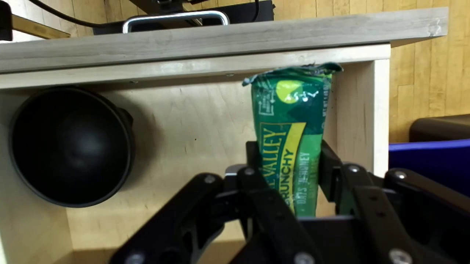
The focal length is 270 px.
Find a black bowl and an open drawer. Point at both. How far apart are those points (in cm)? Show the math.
Black bowl: at (70, 146), depth: about 30.9 cm
Open drawer: at (191, 146), depth: about 32.4 cm
Gap across the image: about 13.7 cm
Depth gap = 32.4 - 30.9 = 1.5 cm
Straight-line distance = sqrt(gap across the image^2 + depth gap^2) = sqrt(13.7^2 + 1.5^2) = 13.8 cm
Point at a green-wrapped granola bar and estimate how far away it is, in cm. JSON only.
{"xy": [290, 143], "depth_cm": 14.2}
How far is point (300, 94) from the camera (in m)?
0.131
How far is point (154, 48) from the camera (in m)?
0.200
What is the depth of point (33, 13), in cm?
97.7
